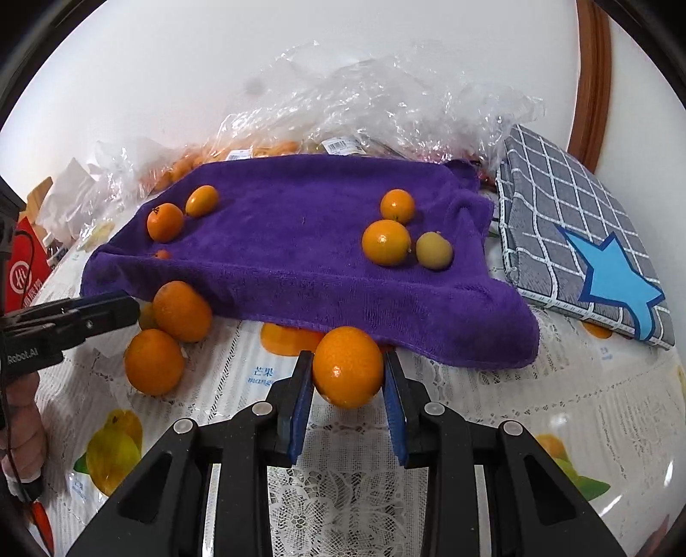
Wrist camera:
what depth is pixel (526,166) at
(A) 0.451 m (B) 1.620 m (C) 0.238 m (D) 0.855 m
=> (C)
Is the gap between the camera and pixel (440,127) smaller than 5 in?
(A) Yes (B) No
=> (B)
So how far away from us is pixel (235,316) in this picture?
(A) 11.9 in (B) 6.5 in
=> (B)
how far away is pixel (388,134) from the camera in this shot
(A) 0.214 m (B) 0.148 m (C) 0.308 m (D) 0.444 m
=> (C)
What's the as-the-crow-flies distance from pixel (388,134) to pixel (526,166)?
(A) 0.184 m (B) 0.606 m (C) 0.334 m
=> (A)
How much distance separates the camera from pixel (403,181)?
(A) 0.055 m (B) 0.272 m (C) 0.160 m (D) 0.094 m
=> (B)
